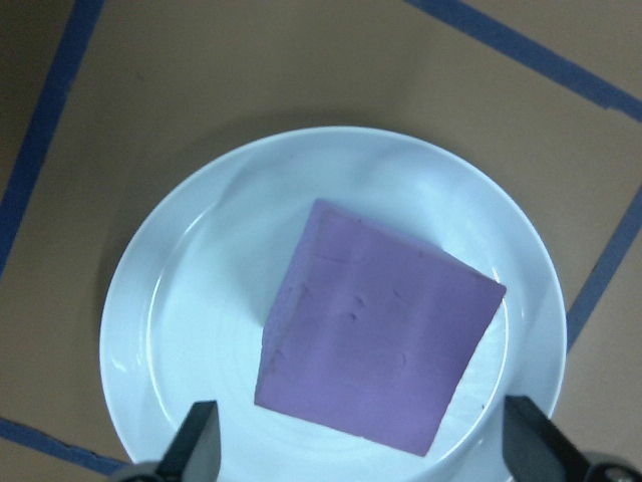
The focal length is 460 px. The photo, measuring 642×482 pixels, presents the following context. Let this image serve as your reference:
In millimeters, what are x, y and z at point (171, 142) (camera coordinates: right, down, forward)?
(-62, -40, 186)

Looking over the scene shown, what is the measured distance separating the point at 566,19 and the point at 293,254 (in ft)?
0.477

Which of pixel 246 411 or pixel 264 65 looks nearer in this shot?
pixel 264 65

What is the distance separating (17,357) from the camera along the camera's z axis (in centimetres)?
20.0

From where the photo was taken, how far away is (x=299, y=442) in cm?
21.0

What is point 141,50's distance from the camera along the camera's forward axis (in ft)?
0.589

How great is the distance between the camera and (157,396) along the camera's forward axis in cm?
19.9

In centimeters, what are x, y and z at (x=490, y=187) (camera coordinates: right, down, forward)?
(6.7, -2.1, 18.7)

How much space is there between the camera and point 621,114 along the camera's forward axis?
194 mm

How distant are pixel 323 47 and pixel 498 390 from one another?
16.8 cm

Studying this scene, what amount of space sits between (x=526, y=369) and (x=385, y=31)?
0.157m

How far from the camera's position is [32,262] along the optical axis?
192 millimetres

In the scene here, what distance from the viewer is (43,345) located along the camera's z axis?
0.199 meters

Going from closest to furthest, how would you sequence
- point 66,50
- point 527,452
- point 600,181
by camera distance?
point 527,452 → point 66,50 → point 600,181

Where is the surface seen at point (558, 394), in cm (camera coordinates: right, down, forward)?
(10.5, 6.9, 20.8)

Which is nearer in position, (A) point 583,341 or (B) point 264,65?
(B) point 264,65

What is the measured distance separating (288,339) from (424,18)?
135 mm

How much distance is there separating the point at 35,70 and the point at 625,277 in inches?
10.31

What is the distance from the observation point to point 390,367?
0.143 m

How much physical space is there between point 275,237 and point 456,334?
8.4 cm

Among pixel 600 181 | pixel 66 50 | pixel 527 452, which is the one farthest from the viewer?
pixel 600 181

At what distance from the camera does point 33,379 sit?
0.661 feet

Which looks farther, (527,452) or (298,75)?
(298,75)
